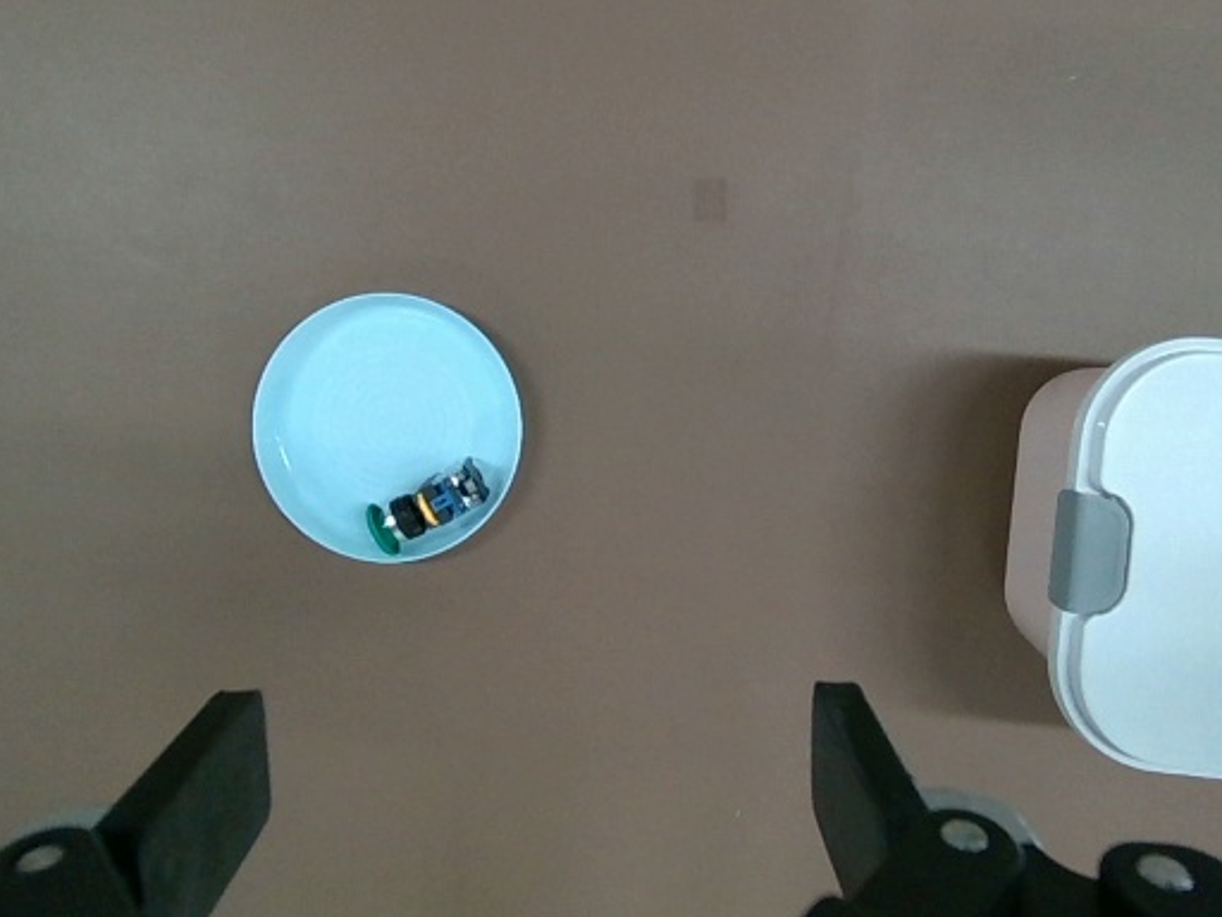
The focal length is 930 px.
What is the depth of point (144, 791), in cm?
11.7
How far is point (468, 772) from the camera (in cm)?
65.4
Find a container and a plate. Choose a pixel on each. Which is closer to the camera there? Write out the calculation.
Container: at (1182, 576), depth ≈ 48.9 cm
Plate: at (387, 390), depth ≈ 64.4 cm
Depths: 48.9 < 64.4
Closer to the camera: container
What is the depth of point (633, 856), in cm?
65.5
